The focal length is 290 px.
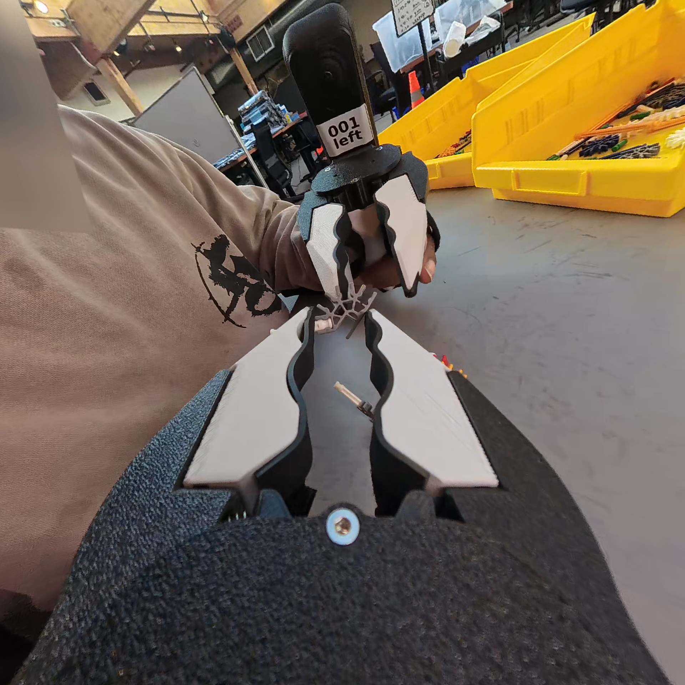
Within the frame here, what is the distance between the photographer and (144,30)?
4533mm

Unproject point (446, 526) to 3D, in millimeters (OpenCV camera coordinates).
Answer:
(19, 33, 52)

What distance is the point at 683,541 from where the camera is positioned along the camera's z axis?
0.121 m

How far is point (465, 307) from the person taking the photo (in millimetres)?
273

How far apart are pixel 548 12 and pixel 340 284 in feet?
22.298

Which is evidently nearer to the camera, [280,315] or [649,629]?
[649,629]

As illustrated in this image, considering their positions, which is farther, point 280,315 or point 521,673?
point 280,315

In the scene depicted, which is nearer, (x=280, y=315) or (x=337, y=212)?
(x=337, y=212)

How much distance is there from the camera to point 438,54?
199.3 cm

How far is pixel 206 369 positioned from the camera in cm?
29.3

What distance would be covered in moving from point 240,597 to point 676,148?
0.488 m

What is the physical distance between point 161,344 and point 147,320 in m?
0.025

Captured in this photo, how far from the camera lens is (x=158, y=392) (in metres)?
0.254

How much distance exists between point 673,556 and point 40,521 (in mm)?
335

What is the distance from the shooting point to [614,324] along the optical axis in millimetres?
198

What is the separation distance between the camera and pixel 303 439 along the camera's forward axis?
0.073m

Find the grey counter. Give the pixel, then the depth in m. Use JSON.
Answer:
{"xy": [537, 304], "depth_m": 0.239}

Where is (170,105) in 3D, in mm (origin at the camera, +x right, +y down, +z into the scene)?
(-1465, -2013, 2441)
